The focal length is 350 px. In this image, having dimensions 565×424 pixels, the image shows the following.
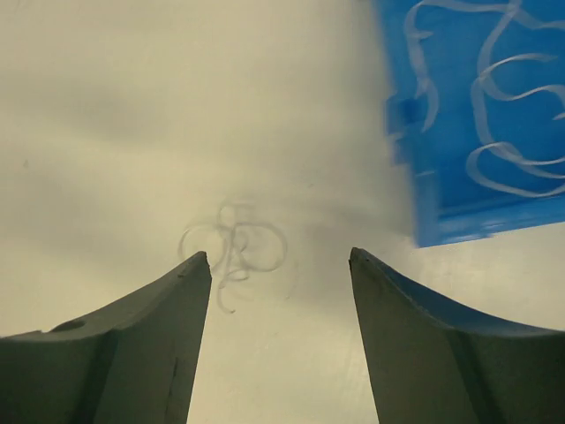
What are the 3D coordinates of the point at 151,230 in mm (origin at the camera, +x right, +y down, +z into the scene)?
(-124, 13, 324)

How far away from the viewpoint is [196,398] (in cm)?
30.7

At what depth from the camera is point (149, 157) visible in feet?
1.067

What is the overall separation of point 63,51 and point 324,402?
16.74 inches

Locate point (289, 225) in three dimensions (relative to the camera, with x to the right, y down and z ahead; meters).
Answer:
(0.005, 0.007, 0.286)

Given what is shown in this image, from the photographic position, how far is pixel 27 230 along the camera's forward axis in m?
0.368

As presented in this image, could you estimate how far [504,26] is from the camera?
0.238 m

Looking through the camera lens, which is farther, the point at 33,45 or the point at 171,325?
the point at 33,45

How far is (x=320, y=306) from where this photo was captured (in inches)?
10.92

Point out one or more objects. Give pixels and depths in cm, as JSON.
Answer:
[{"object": "blue bin", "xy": [477, 115], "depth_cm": 24.2}]

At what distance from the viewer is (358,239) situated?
0.884ft

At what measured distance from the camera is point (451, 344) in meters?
0.061

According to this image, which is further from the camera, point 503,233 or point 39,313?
point 39,313

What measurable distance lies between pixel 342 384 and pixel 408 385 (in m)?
0.210

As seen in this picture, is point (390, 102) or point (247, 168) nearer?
point (390, 102)

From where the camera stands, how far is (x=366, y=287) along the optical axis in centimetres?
12.3

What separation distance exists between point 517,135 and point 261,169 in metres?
0.189

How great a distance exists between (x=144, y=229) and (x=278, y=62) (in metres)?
0.195
